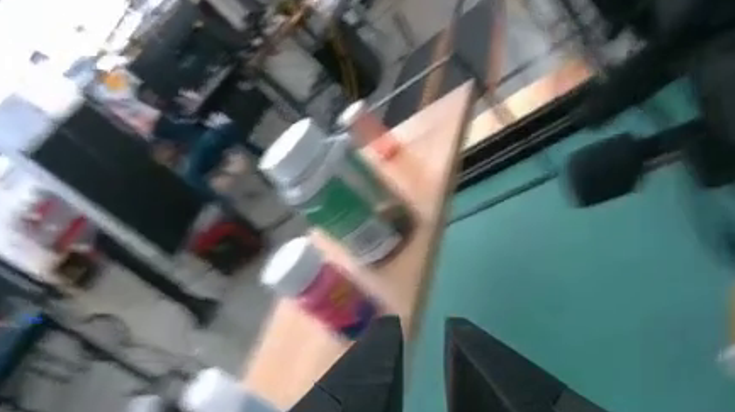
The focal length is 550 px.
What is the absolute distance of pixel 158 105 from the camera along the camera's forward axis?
3.86 m

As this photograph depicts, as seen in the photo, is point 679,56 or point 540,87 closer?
point 679,56

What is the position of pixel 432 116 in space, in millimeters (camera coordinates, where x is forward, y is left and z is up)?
(557, -65, 89)

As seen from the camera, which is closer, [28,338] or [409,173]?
[409,173]

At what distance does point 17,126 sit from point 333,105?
2.25m

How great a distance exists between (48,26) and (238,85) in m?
1.40

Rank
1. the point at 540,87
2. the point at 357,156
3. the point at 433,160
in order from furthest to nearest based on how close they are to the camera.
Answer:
the point at 540,87 → the point at 433,160 → the point at 357,156

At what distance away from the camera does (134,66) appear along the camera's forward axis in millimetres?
3804

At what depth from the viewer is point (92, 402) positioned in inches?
133.57

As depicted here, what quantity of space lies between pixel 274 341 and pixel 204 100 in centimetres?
376.8

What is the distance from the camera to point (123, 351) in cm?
331.1

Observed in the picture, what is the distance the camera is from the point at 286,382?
42.0 cm

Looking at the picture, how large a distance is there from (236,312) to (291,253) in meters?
3.41

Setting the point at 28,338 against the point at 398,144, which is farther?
the point at 28,338

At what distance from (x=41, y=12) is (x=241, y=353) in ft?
9.50

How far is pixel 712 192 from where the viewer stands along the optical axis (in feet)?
0.82

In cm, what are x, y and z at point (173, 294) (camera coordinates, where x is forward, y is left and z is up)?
(367.8, 130.3, -59.7)

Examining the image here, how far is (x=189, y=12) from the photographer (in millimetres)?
3967

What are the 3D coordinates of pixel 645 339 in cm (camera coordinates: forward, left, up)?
(39.1, -20.3, -9.8)

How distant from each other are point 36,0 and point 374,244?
4.54 meters

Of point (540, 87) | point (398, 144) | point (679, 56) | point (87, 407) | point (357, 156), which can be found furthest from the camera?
point (87, 407)

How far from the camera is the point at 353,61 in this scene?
14.053 feet

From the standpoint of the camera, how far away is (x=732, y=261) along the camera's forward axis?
14.93 inches
